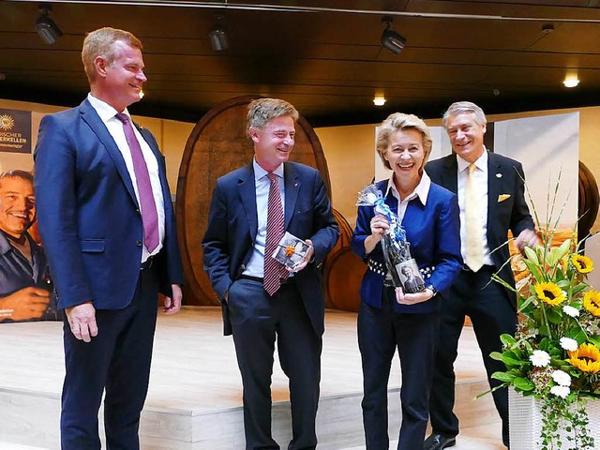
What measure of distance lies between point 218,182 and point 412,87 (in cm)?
441

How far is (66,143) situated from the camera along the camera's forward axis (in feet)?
6.98

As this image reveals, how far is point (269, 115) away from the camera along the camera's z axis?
260 cm

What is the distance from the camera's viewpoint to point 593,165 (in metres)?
7.17

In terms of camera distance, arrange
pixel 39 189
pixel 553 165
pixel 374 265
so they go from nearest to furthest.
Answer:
1. pixel 39 189
2. pixel 374 265
3. pixel 553 165

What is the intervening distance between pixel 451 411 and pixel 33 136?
4841 mm

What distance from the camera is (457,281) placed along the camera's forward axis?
9.80ft

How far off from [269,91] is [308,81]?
0.63 meters

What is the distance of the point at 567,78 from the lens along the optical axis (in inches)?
252

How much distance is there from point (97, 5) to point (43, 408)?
2688 millimetres

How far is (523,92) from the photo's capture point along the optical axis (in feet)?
23.0

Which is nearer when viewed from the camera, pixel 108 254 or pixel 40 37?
pixel 108 254

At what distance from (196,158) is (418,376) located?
142 inches

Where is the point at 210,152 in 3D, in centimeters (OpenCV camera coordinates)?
(-78, -63, 570)

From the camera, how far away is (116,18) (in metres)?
4.71

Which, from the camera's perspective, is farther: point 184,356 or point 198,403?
point 184,356

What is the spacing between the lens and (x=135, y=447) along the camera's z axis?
2430 millimetres

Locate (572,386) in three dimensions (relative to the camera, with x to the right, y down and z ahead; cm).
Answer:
(97, 58, 235)

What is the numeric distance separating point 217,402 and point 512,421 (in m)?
1.36

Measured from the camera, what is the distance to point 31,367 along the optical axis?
3.93 m

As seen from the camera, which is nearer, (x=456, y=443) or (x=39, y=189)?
(x=39, y=189)

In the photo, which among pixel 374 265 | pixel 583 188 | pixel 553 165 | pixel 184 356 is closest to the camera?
pixel 374 265

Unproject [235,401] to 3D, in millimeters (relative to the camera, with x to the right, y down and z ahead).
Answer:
(-310, 852, 3172)
